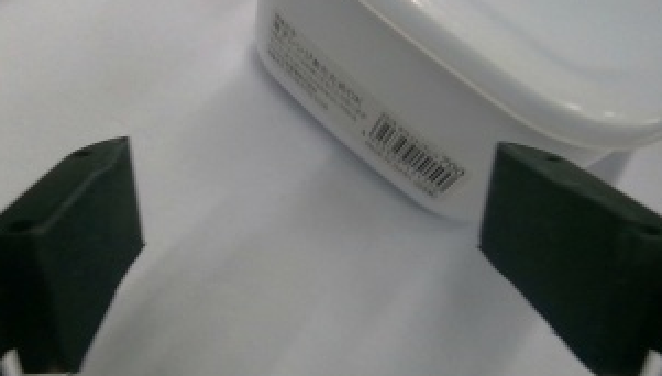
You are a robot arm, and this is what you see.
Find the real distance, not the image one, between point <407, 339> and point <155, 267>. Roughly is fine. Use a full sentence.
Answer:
The Euclidean distance from point <407, 339> to point <155, 267> measures 7 centimetres.
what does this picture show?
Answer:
a white plastic container with a printed label sits on a white surface, with two dark gripper fingers in view.
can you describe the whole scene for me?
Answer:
a white, rounded plastic container sits on a plain white surface near the top right, with a label and barcode on its side. two dark gripper fingers reach in from the left and right edges. the image is a bit blurry, with soft shadows across the surface.
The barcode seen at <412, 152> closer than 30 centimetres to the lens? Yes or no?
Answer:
Yes.
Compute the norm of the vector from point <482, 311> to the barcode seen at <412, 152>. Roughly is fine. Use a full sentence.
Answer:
As the crow flies, point <482, 311> to the barcode seen at <412, 152> is 5 centimetres.
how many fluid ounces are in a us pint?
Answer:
there are 16 fluid ounces in a us pint.
